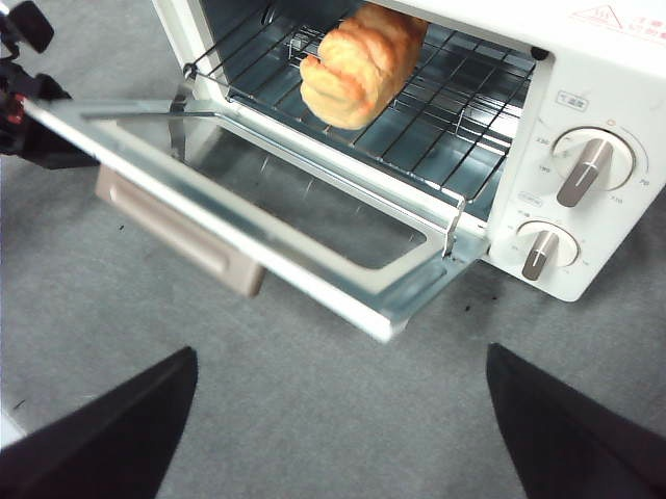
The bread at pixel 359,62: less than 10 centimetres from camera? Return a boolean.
False
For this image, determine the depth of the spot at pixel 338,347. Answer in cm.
34.7 centimetres.
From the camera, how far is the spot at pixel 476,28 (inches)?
8.5 inches.
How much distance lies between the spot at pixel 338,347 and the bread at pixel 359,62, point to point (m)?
0.200 metres.
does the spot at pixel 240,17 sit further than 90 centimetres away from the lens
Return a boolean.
False
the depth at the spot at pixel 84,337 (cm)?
36.8 centimetres.
